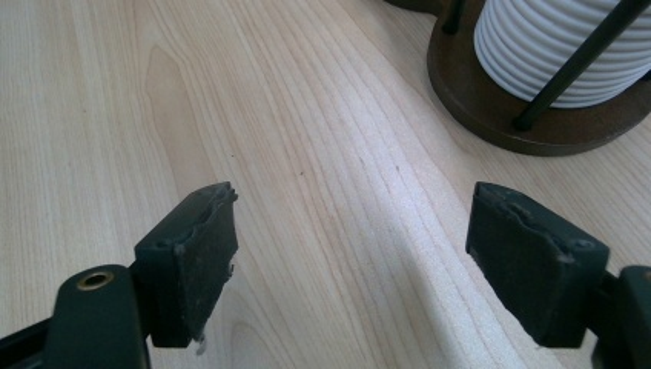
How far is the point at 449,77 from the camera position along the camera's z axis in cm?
16.6

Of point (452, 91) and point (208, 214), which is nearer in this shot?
point (208, 214)

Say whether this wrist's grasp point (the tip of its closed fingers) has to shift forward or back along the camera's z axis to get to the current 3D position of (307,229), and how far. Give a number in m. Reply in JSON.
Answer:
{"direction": "forward", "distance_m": 0.043}

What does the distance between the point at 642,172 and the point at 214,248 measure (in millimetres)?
185

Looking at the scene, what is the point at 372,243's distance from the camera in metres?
0.150

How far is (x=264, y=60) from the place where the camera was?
0.195 meters

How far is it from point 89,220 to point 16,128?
8.6 centimetres

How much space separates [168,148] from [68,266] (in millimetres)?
74

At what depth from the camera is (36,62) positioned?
214 millimetres

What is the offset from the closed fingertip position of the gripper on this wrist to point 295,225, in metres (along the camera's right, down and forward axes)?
(-0.023, 0.013, 0.044)

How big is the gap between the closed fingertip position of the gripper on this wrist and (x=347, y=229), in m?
0.044

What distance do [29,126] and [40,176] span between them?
0.121 ft

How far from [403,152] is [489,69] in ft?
0.188

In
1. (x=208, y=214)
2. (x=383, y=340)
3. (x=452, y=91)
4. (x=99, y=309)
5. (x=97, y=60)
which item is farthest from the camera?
(x=97, y=60)

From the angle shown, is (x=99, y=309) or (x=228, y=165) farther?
(x=228, y=165)

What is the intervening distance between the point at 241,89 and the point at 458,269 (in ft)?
0.477

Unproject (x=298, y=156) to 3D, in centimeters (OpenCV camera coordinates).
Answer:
(-1.3, -1.4, 17.0)

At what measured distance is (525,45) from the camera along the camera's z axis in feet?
0.446

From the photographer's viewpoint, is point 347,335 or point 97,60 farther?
point 97,60

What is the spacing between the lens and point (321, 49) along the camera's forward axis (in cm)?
19.4

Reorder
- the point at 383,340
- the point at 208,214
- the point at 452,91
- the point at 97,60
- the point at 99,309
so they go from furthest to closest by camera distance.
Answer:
1. the point at 97,60
2. the point at 452,91
3. the point at 383,340
4. the point at 208,214
5. the point at 99,309

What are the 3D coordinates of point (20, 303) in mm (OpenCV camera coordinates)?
(-143, 56, 156)

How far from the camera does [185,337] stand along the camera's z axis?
69 mm

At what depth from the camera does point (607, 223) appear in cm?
14.3

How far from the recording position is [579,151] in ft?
0.500

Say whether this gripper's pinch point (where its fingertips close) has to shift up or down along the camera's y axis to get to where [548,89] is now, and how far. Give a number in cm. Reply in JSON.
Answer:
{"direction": "up", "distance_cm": 4.2}

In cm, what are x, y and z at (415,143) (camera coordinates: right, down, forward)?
(4.5, -2.0, 16.6)
